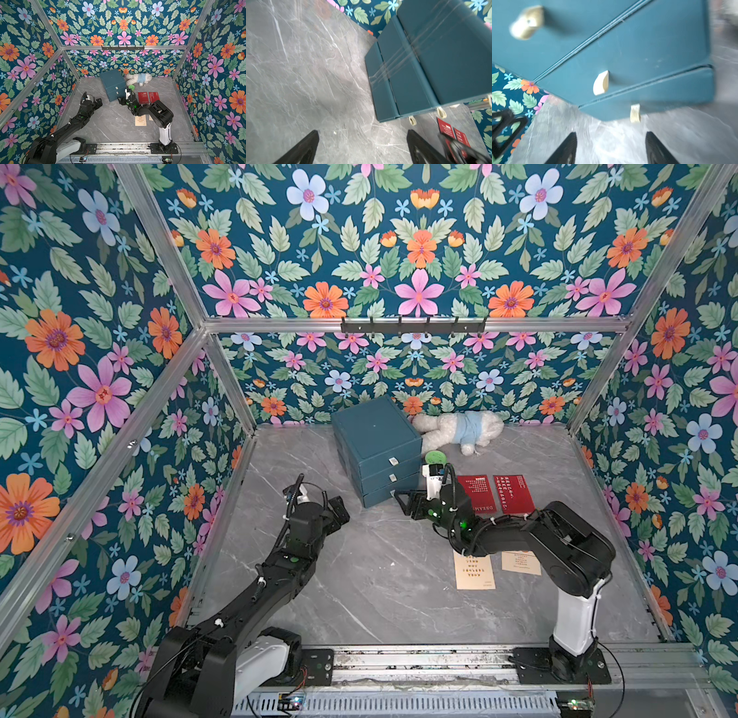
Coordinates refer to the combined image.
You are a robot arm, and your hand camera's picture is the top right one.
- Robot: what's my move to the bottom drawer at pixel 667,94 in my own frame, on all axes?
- It needs 74 mm right, 9 mm up and 49 mm forward.
